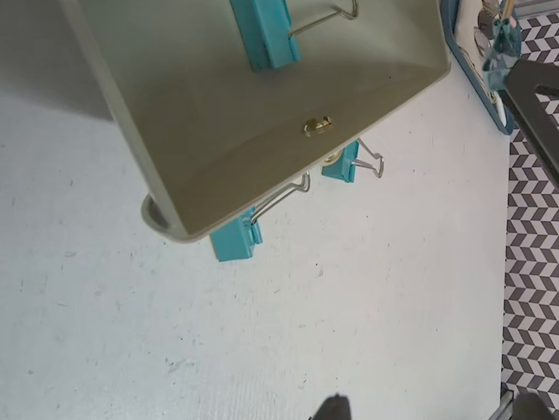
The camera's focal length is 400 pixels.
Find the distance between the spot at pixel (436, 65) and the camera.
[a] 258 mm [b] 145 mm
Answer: [a] 258 mm
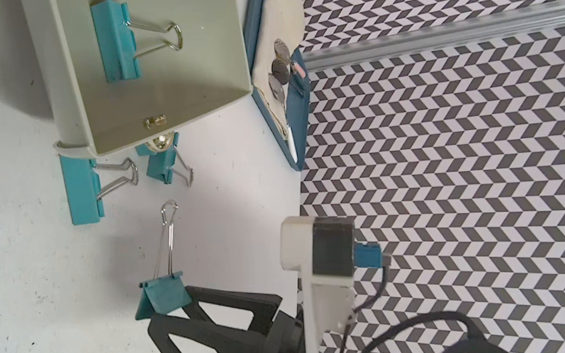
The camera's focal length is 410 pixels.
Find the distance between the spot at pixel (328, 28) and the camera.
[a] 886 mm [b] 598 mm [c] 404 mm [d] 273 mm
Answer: [a] 886 mm
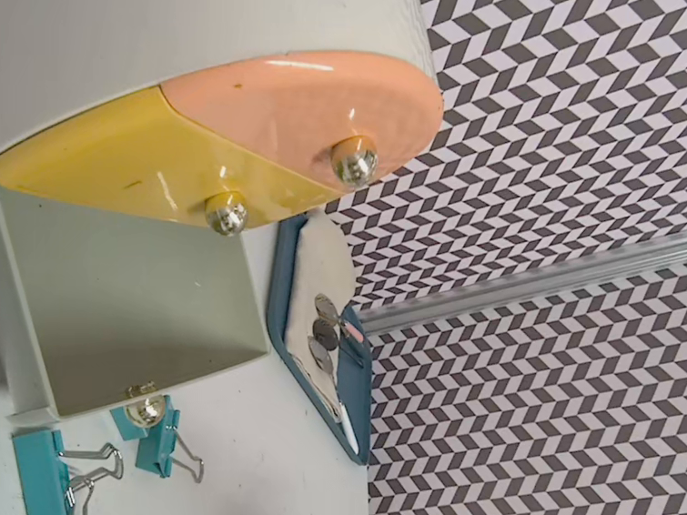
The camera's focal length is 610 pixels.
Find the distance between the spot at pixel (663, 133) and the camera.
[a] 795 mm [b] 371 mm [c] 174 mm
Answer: [a] 795 mm
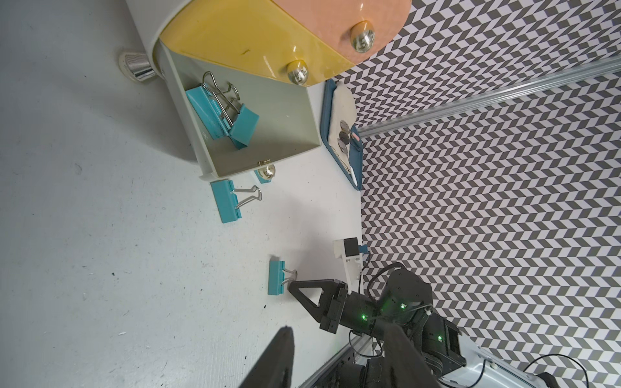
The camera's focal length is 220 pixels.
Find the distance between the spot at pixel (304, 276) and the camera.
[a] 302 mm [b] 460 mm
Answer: [b] 460 mm
